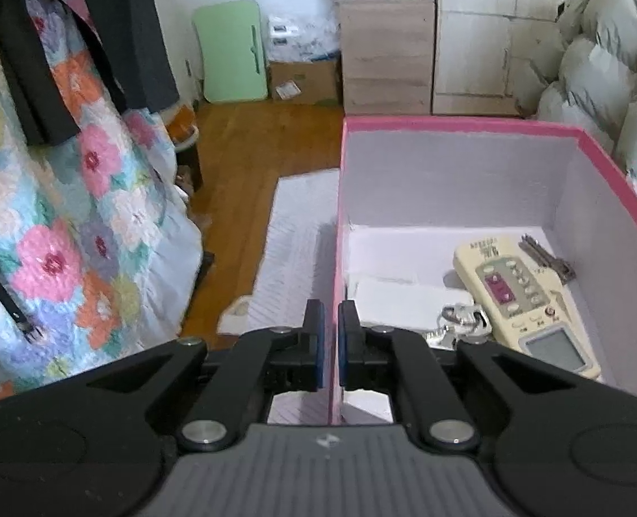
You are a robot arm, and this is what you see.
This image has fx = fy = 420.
Compute the depth of point (268, 187) in camera coordinates. Use feet. Return JSON.
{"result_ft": 5.6}
From the camera's point of view, which is nearer: point (454, 244) or point (50, 148)? Return JSON.
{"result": "point (454, 244)"}
How far does point (268, 187) sit from point (50, 148)? Use feet. Return JSON.
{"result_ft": 3.4}
Point (236, 269) or point (224, 97), which one's closer? Return JSON.
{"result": "point (236, 269)"}
How far away does point (618, 360) sit from the point where this was shot? Use feet. Return JSON.
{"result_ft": 0.8}
Tell me how far it is between point (224, 97) and point (618, 360). Use feet. Return JSON.
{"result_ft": 8.2}
